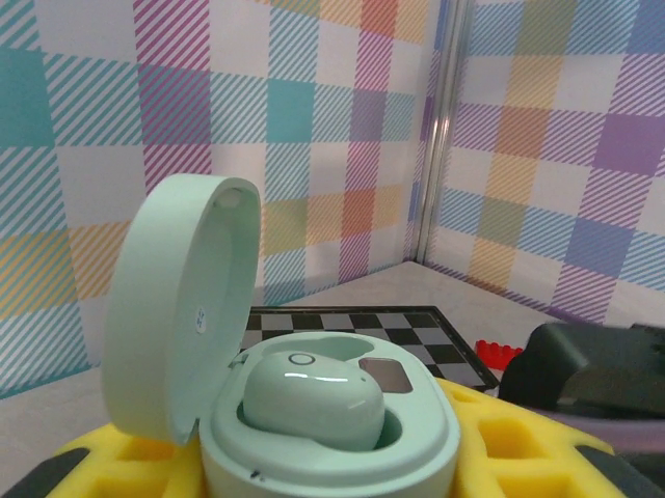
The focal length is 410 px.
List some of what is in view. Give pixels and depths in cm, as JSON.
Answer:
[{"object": "open charging case", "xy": [281, 362], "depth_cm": 6.8}]

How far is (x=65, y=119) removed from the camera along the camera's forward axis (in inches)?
16.24

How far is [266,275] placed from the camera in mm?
662

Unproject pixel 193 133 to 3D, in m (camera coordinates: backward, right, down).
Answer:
(-0.509, -0.166, -0.147)

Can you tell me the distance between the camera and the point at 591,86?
66.9 centimetres

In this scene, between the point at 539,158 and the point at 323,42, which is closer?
the point at 323,42

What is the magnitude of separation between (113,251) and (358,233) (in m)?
0.45

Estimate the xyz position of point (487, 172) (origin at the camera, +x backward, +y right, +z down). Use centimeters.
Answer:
(-82.1, 32.5, -15.7)

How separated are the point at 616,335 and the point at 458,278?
0.75 m

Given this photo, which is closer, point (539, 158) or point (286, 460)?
point (286, 460)

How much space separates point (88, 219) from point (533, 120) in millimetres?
736

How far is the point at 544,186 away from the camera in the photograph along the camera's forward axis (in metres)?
0.75

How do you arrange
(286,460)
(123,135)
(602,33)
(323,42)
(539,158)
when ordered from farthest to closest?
(539,158), (602,33), (323,42), (123,135), (286,460)

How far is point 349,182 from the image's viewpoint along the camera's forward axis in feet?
2.42

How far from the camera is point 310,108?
0.63 m

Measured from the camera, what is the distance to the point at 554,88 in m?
0.71

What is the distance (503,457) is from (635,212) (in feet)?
2.49

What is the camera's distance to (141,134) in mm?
467
